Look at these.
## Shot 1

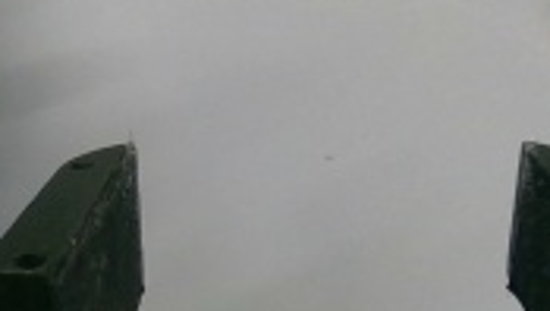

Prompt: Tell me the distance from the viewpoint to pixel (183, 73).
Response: 0.197 m

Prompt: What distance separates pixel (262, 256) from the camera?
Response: 0.163 m

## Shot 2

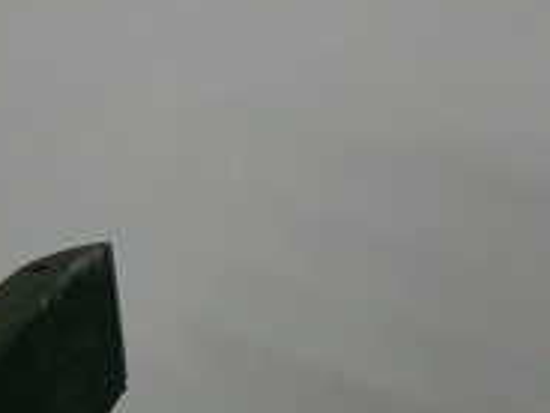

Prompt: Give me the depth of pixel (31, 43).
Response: 0.216 m

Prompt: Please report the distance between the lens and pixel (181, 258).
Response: 0.154 m

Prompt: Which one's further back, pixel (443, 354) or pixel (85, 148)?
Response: pixel (85, 148)

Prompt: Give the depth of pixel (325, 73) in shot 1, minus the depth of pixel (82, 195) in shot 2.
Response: 0.031 m

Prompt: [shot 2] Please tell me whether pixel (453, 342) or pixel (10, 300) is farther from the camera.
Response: pixel (453, 342)

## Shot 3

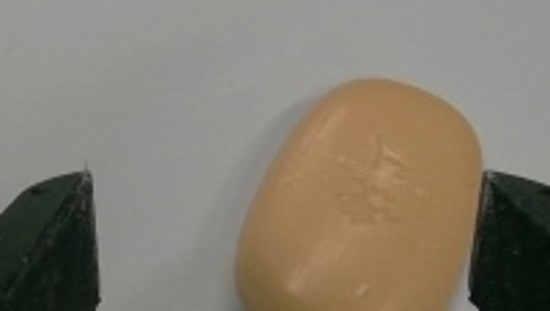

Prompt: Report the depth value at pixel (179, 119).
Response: 0.197 m

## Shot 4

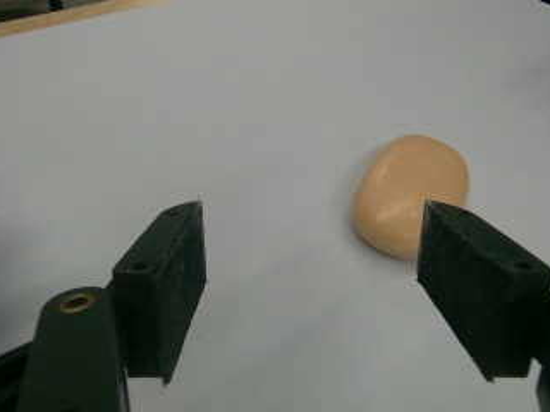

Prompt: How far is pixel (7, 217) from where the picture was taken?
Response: 0.208 m

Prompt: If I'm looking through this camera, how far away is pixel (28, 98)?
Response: 0.274 m

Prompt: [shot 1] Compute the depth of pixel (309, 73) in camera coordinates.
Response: 0.201 m

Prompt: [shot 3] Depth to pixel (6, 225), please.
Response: 0.077 m

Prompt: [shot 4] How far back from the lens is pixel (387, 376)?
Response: 0.165 m

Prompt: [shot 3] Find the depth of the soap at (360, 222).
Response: 0.153 m

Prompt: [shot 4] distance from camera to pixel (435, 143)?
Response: 0.231 m

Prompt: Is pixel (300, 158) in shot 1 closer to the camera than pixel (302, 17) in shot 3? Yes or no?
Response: yes

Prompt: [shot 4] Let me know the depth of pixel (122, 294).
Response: 0.069 m

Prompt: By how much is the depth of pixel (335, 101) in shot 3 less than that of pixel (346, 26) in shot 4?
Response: 0.191 m

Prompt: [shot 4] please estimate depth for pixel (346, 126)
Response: 0.272 m

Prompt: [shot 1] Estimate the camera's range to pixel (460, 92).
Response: 0.201 m

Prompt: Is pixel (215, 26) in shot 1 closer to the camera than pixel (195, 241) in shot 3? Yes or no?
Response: no

